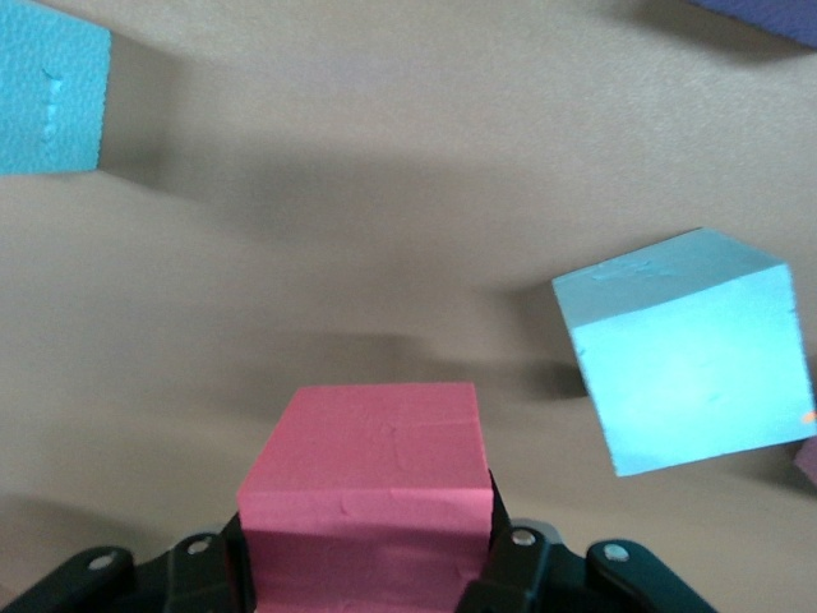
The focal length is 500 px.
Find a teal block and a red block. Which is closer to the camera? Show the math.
Teal block: pixel (684, 328), depth ≈ 14.6 cm
Red block: pixel (367, 497), depth ≈ 10.9 cm
Comparison: 10.9 < 14.6
Closer: red block
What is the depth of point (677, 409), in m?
0.153
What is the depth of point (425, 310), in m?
0.219
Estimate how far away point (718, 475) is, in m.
0.222
